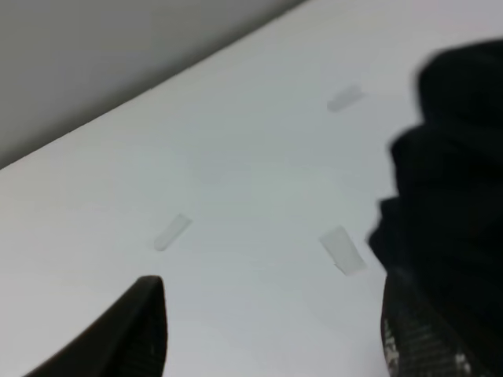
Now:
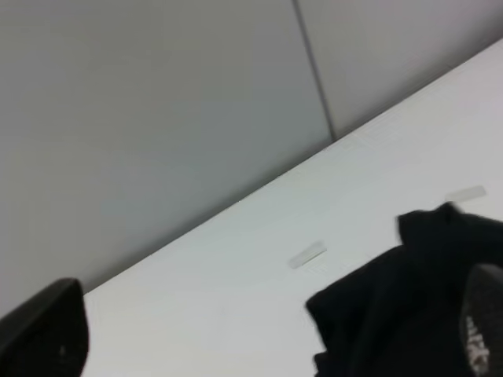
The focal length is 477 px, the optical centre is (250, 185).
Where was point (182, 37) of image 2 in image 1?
out of view
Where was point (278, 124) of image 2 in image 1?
out of view
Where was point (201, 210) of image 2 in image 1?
[204, 43]
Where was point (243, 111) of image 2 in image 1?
out of view
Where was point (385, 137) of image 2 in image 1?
out of view
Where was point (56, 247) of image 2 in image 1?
[48, 73]
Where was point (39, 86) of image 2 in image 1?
out of view
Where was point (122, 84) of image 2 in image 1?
out of view
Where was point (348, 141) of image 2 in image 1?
out of view
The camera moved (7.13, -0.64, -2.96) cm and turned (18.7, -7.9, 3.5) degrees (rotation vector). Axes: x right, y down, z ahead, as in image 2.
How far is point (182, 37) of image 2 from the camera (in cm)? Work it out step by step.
Match in image 1: out of view, so can't triangulate
Depth ≈ 43.0 cm
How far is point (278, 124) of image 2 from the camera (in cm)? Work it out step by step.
Match in image 1: out of view, so can't triangulate
Depth ≈ 53.2 cm
